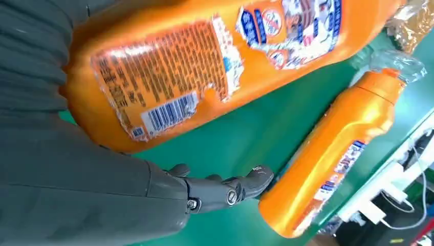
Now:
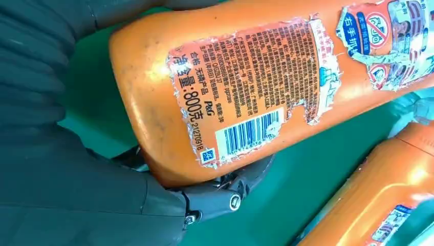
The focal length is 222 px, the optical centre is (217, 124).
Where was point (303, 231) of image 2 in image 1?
[278, 174]
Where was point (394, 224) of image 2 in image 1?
[351, 157]
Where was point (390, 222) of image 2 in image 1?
[349, 155]
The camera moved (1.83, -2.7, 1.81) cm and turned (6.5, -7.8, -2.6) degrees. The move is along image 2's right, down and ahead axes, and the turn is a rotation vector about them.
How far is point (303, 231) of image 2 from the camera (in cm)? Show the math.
Same point in image 1: (278, 174)
Lens distortion: small
Corrected for the turn = (278, 174) rotated by (-6.5, 7.8, 2.6) degrees = (312, 208)
Disparity in y = 208 - 231 = -23 px
Pixels from centre = 208 - 124 = 84 px
Depth = (focal length * move down - pixels from centre * move ahead) / disparity = (222 * (-2.7) - 84 * 1.81) / (-23) = (-599.4 - 152.04) / (-23) = -751.44 / (-23) = 32.7 cm
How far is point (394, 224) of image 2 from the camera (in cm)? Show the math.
Same point in image 1: (351, 157)
Lens distortion: small
Corrected for the turn = (351, 157) rotated by (-6.5, 7.8, 2.6) degrees = (398, 196)
Disparity in y = 196 - 224 = -28 px
Pixels from centre = 196 - 124 = 72 px
Depth = (focal length * move down - pixels from centre * move ahead) / disparity = (222 * (-2.7) - 72 * 1.81) / (-28) = (-599.4 - 130.32) / (-28) = -729.72 / (-28) = 26.1 cm
